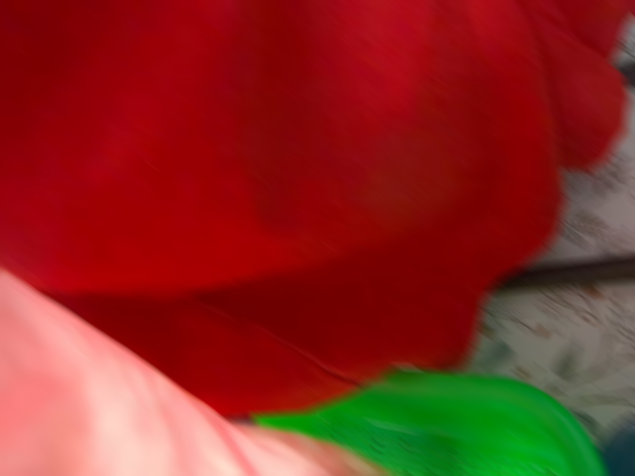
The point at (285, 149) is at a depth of 8.0 inches.
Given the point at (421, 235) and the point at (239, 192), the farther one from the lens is the point at (421, 235).
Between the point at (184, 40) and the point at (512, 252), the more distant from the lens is the point at (512, 252).
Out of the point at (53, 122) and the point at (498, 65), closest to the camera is the point at (53, 122).
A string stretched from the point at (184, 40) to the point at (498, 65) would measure 6.7 inches.
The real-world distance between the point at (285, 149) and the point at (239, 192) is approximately 1.1 inches.
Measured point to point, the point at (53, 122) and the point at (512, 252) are 11.7 inches apart.
